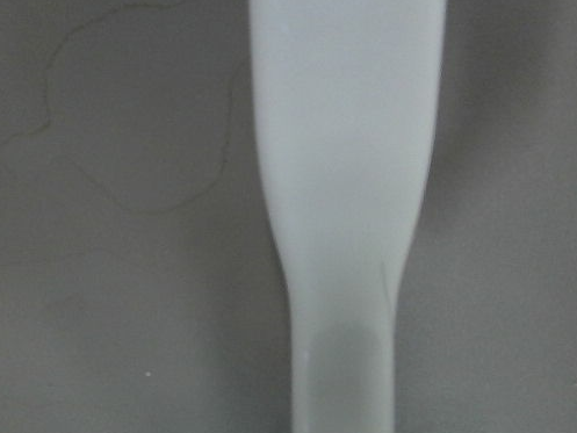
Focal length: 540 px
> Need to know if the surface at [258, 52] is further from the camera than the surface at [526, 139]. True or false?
False
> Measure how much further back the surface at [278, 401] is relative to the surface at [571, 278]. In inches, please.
1.2
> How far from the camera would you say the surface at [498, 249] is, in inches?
7.6
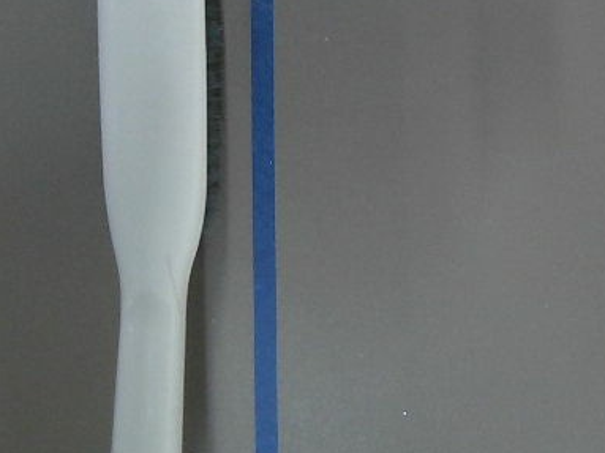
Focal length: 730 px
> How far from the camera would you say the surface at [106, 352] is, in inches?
13.1
